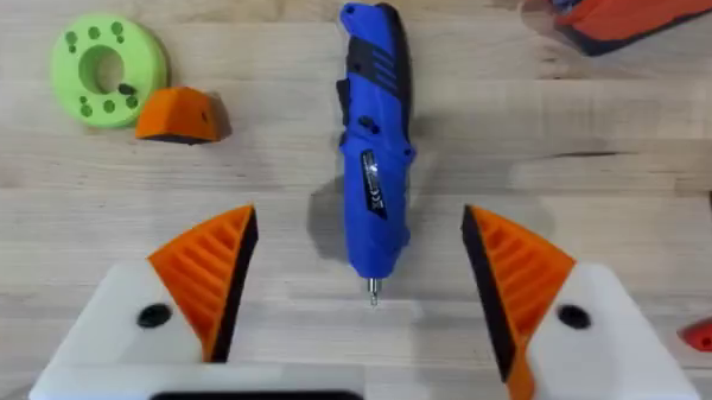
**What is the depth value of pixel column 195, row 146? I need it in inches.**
Estimated at 14.2 inches.

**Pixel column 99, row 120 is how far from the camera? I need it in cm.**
The camera is 34.3 centimeters from pixel column 99, row 120.

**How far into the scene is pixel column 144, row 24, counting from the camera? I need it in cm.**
I'd estimate 35.4 centimeters.

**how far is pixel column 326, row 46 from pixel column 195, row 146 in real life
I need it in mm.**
It's about 136 millimeters.

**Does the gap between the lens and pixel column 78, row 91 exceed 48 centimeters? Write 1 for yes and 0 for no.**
0

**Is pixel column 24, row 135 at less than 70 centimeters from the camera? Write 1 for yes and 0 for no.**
1

